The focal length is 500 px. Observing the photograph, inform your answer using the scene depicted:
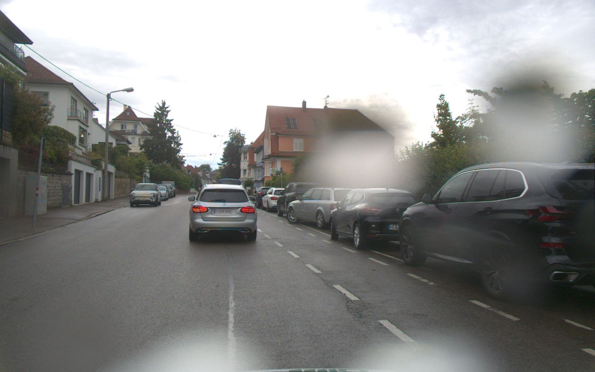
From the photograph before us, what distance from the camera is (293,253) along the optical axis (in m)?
10.4

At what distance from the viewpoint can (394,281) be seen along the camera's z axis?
7.43 m

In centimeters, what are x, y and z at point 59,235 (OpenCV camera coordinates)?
(-693, 142, 1427)

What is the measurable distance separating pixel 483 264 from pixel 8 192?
63.2 ft

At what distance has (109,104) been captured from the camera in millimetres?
39612

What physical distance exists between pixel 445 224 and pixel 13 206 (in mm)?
18470

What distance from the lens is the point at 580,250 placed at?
5826 mm

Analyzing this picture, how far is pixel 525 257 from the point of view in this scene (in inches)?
244

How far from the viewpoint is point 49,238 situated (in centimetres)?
1391

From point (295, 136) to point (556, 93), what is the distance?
54.3 m

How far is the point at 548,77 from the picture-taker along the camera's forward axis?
17.5 metres

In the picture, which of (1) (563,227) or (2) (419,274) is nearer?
(1) (563,227)

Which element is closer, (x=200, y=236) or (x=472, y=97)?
(x=200, y=236)

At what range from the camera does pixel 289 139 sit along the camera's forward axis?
7060 centimetres

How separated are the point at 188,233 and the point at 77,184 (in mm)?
19673

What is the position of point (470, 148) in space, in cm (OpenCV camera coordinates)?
(523, -102, 1551)

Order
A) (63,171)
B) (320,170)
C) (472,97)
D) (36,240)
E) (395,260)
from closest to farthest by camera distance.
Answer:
1. (395,260)
2. (36,240)
3. (472,97)
4. (63,171)
5. (320,170)

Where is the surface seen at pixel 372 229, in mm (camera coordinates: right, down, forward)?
(1638, 1021, 11592)

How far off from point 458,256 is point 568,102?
40.8ft

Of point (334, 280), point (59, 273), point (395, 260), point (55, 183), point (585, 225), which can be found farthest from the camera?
point (55, 183)

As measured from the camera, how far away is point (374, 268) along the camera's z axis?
848cm

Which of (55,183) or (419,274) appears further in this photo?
(55,183)

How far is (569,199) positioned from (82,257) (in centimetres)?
881
